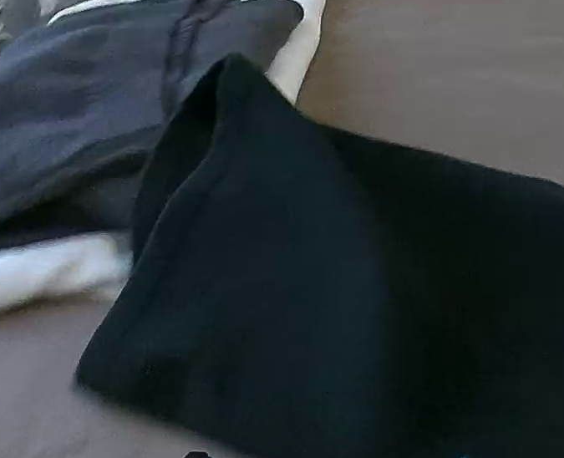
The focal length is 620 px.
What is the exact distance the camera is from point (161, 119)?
0.40 metres

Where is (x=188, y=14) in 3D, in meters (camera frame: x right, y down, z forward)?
(-0.084, -0.194, 0.538)

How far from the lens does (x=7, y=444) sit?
1.041ft

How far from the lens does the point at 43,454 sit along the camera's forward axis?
0.31 m

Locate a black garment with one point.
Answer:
[488,306]

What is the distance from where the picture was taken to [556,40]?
1.915 ft

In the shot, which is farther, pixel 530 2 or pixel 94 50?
pixel 530 2

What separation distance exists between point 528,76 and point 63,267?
1.381 feet

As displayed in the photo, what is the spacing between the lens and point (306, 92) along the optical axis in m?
0.56

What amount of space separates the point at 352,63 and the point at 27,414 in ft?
1.39

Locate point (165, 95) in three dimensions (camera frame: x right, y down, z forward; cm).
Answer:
(-8.1, -9.4, 43.0)

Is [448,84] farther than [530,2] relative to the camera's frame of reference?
No

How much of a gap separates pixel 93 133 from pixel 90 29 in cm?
15.9

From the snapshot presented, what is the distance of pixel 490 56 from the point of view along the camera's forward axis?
0.57 meters

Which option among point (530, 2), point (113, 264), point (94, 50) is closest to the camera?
point (113, 264)

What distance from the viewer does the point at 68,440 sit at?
314 millimetres

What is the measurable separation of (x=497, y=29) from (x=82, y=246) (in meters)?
0.47

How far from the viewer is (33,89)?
432 mm
